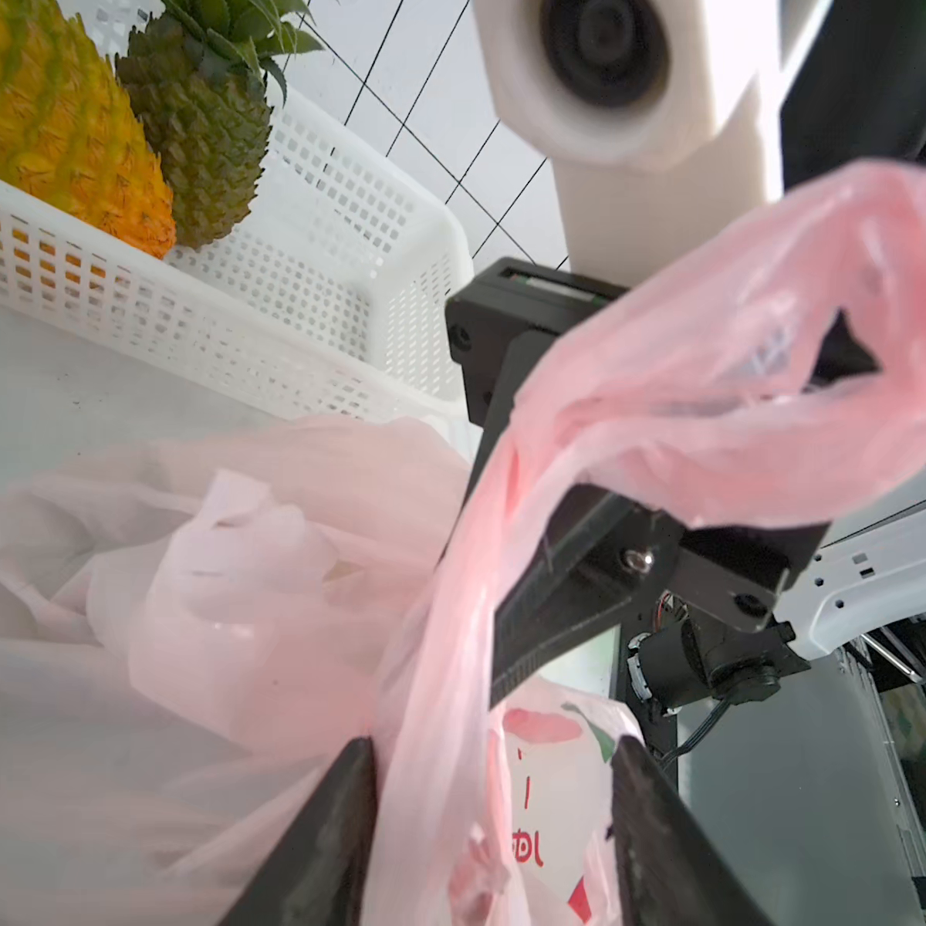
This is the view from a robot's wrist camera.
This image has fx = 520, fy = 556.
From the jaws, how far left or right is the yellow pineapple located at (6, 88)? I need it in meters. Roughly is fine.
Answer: 0.21 meters to the left
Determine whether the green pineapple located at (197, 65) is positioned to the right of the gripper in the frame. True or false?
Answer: false
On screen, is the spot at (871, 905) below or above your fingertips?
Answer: below
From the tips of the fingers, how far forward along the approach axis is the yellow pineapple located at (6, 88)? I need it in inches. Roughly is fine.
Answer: approx. 9 inches
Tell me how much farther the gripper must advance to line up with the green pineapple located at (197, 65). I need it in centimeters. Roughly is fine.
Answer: approx. 31 centimeters
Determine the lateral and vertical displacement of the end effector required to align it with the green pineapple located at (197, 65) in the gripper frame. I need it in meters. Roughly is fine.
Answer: 0.16 meters to the left, then 0.15 meters up
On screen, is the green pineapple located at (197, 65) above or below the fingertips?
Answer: above
